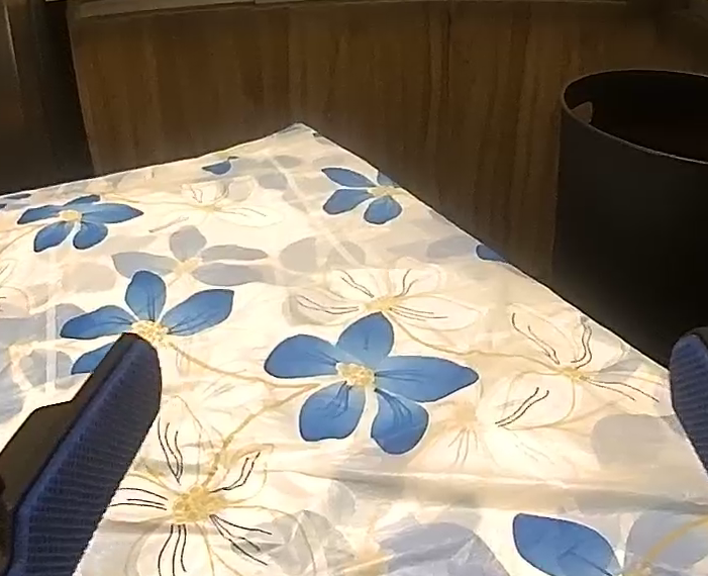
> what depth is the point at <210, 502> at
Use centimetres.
25.0cm
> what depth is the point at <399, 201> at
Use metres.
0.490m
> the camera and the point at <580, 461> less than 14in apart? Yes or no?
yes
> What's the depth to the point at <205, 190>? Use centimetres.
50.8cm
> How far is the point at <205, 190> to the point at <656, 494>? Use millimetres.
407mm
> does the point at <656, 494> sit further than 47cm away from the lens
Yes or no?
no
